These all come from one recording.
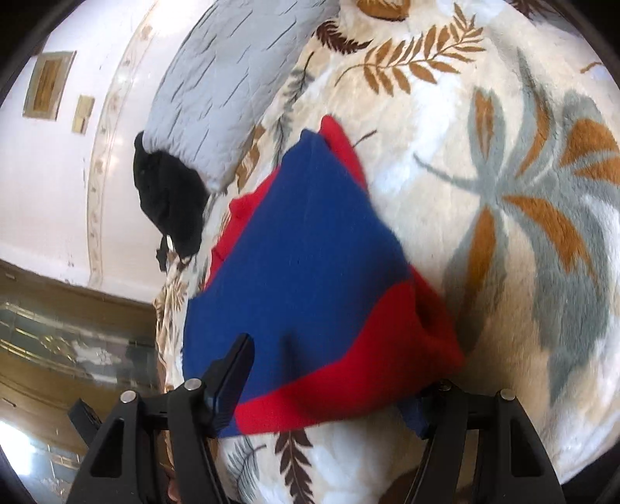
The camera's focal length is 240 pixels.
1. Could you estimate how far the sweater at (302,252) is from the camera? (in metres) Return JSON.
{"estimate_m": 0.174}
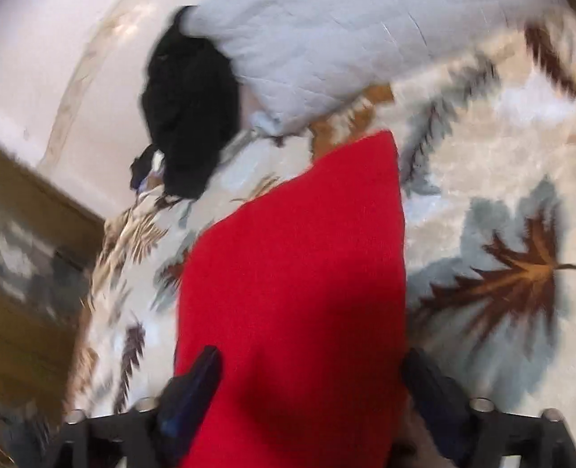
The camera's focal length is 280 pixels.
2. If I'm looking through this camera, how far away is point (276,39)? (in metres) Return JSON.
{"estimate_m": 0.300}
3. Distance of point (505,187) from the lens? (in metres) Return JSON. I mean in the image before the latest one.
{"estimate_m": 0.077}
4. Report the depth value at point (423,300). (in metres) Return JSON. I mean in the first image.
{"estimate_m": 0.100}
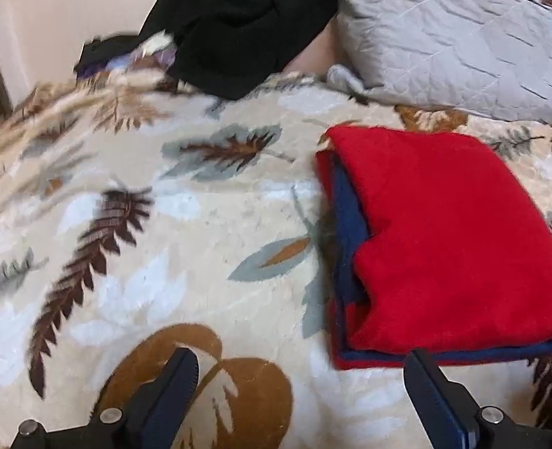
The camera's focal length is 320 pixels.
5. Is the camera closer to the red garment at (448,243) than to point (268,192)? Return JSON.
{"estimate": true}
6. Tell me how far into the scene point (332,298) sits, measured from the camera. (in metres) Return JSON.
{"estimate_m": 0.210}
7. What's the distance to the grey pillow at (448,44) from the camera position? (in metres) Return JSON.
{"estimate_m": 0.398}
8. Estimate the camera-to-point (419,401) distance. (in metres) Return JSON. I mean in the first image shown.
{"estimate_m": 0.071}
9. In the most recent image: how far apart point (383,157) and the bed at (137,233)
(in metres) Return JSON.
{"estimate_m": 0.219}
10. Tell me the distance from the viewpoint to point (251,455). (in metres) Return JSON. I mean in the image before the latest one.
{"estimate_m": 0.121}
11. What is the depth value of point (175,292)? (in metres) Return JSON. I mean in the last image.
{"estimate_m": 0.213}
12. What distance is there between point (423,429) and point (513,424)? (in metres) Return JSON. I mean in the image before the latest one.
{"estimate_m": 0.080}
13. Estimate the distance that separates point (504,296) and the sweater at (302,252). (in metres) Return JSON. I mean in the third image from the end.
{"estimate_m": 0.134}
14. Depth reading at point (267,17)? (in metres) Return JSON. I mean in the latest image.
{"estimate_m": 0.478}
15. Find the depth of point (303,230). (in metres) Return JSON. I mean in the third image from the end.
{"estimate_m": 0.179}
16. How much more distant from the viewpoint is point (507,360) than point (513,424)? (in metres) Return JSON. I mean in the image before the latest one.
{"estimate_m": 0.056}
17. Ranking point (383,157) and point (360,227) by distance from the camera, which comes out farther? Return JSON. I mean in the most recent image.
{"estimate": "point (383,157)"}
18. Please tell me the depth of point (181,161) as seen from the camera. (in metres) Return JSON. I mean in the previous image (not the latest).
{"estimate_m": 0.516}
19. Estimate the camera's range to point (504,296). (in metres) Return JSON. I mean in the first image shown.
{"estimate_m": 0.074}
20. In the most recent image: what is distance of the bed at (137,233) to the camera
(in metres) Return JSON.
{"estimate_m": 0.256}
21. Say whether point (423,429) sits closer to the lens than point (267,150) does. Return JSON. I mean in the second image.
{"estimate": true}
